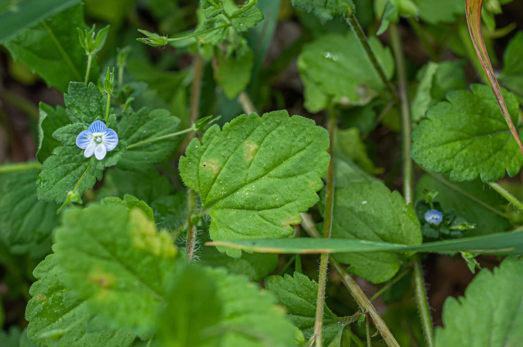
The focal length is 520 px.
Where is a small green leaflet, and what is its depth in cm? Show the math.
Pixel: (256, 174)
Edges: (202, 203), (327, 136)
Apparent size = sqrt((327 - 202)**2 + (203 - 136)**2) = 142 px
True size ~ 2.8 cm
Depth = focal length * true size / apparent size = 520 * 2.8 / 142 = 10.3 cm
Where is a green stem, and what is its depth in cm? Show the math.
Pixel: (369, 52)
Edges: (349, 15), (395, 98)
Apparent size = sqrt((395 - 349)**2 + (98 - 15)**2) = 95 px
True size ~ 2.1 cm
Depth = focal length * true size / apparent size = 520 * 2.1 / 95 = 11.5 cm
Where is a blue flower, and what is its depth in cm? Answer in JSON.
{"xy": [97, 140], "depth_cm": 10.0}
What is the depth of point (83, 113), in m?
0.100
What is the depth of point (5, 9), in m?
0.088
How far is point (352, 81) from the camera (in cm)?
13.3
